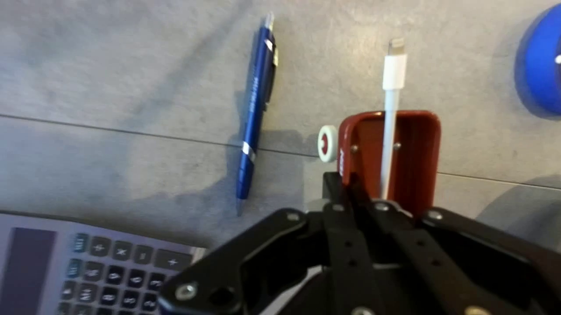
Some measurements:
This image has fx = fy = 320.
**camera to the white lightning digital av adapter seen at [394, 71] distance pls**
~142 millimeters

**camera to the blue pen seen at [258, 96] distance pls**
~221 millimeters

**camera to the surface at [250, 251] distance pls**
~100 millimeters

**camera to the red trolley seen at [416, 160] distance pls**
~168 millimeters

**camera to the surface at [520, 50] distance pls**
~259 millimeters

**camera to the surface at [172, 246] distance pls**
~231 millimeters

